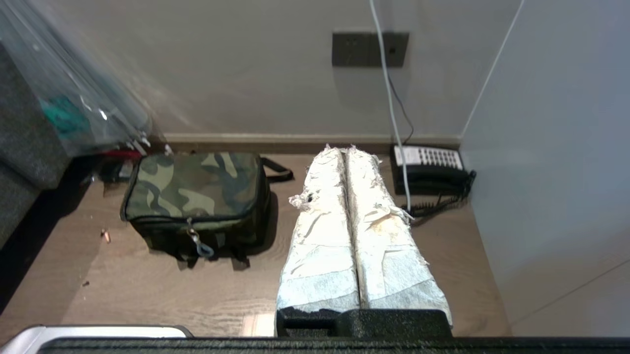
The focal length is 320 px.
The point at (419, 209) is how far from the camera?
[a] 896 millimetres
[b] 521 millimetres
a
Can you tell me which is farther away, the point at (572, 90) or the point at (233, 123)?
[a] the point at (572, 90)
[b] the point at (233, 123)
b
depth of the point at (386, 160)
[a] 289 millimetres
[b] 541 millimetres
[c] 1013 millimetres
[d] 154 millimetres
c
